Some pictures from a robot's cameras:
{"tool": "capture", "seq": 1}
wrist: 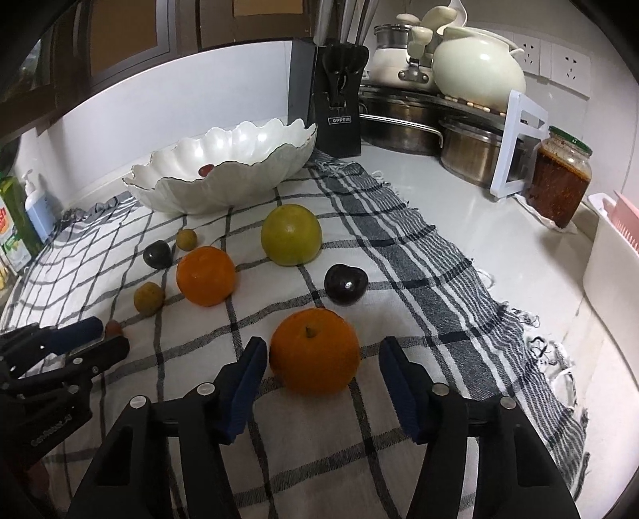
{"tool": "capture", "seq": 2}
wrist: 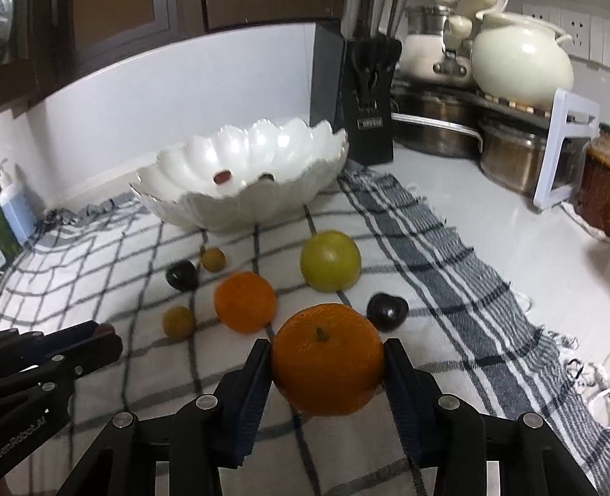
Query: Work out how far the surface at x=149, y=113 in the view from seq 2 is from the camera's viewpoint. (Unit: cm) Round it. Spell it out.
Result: forty-four centimetres
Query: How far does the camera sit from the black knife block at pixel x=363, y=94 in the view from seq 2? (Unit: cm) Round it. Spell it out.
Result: thirty-seven centimetres
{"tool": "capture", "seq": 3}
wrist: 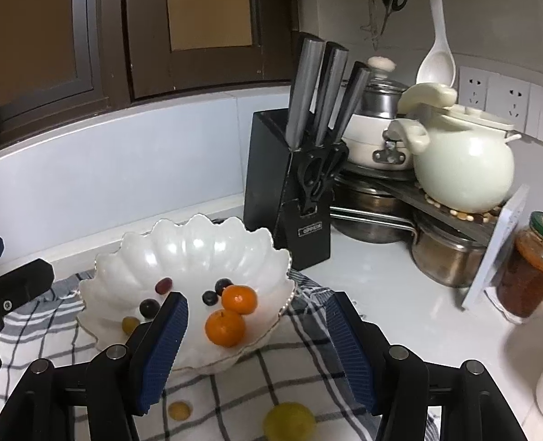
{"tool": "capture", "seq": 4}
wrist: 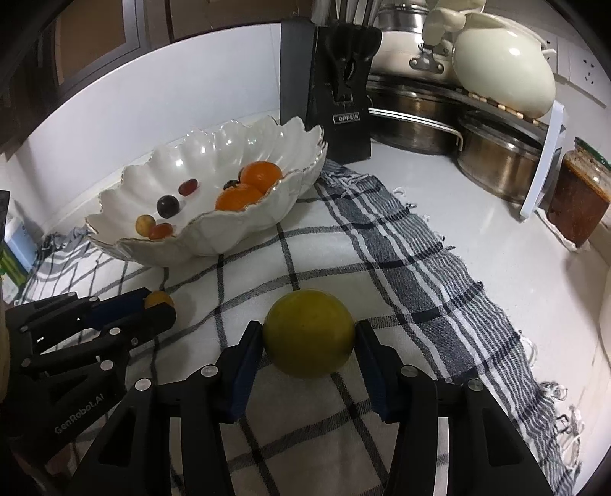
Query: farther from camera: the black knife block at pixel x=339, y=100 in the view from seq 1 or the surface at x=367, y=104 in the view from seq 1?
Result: the surface at x=367, y=104 in the view from seq 1
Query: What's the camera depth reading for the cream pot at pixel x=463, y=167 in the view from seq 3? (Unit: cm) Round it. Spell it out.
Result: twenty-eight centimetres
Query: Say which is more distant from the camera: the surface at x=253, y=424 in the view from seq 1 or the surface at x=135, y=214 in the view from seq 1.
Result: the surface at x=135, y=214 in the view from seq 1
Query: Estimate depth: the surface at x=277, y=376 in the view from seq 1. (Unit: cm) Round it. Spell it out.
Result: twelve centimetres
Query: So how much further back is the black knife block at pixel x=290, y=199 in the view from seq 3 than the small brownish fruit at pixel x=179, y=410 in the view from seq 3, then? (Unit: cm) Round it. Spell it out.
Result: sixteen centimetres
